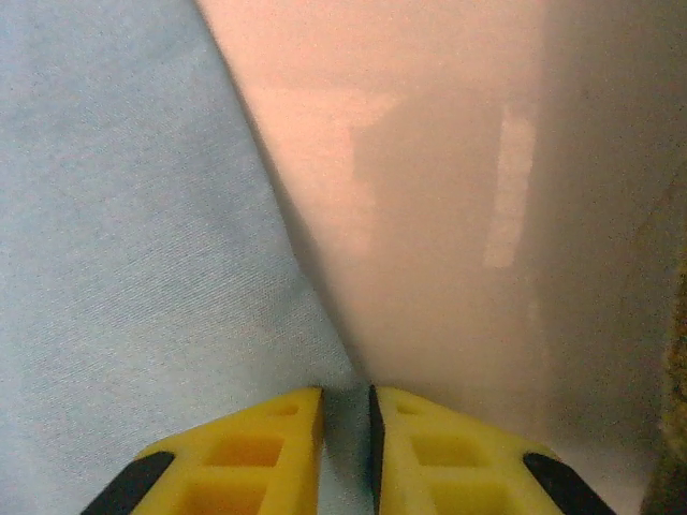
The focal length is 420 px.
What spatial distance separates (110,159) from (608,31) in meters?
0.098

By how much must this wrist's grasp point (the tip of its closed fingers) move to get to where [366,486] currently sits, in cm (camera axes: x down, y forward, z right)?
(1.9, 0.3, 0.4)

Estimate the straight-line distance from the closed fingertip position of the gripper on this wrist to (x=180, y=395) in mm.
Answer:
40

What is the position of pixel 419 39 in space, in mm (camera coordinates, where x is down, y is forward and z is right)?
(-39, 75, 14)

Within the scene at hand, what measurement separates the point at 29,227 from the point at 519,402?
0.116m

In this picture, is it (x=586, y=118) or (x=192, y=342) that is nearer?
(x=586, y=118)

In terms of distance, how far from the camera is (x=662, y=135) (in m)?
0.071

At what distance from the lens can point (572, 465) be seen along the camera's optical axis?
0.287ft

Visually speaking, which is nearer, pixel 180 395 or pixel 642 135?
pixel 642 135

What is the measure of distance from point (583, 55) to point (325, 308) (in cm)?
6.6

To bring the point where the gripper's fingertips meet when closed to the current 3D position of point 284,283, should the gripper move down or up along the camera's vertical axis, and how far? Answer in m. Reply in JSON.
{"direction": "up", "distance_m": 0.028}

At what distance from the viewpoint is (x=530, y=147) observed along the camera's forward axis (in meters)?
0.076

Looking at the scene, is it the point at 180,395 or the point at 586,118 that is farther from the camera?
the point at 180,395

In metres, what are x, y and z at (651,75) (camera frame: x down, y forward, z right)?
(-0.030, 0.070, 0.052)

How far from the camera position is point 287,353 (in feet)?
0.304

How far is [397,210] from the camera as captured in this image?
82 millimetres

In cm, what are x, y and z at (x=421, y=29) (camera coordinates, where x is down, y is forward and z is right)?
(-4.1, 7.5, 1.4)

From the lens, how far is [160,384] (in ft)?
0.331

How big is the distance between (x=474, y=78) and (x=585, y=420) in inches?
2.77

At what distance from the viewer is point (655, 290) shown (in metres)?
0.077

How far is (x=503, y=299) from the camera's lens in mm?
82

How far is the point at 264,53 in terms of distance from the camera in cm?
8.0

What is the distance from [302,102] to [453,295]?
0.048 metres

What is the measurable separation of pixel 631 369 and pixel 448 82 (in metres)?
0.065

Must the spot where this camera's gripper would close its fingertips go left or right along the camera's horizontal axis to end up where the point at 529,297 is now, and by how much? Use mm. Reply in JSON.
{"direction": "right", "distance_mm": 35}
